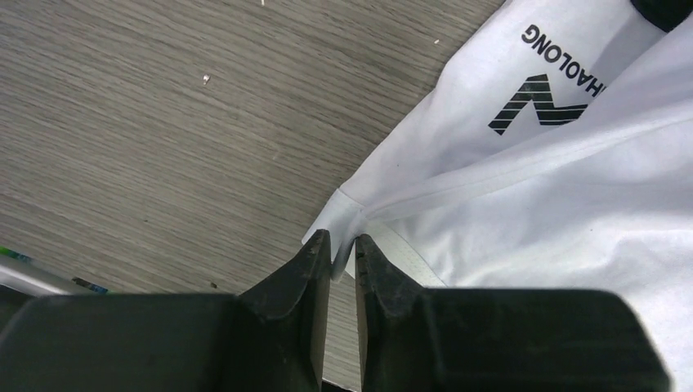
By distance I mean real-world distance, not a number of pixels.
distance from point <485, 220> to point <476, 179> is roughly 0.021 meters
distance from point <568, 185> to point <524, 122> is roughly 0.032 meters
distance from point <98, 126> to point <307, 132> is roughly 0.102 meters
The distance from the camera to point <568, 185> is 0.144 meters.
In this photo, of point <98, 126> and point <524, 122>, the more distant one is point <98, 126>.
Point <485, 220> sits 0.151 meters from the camera.
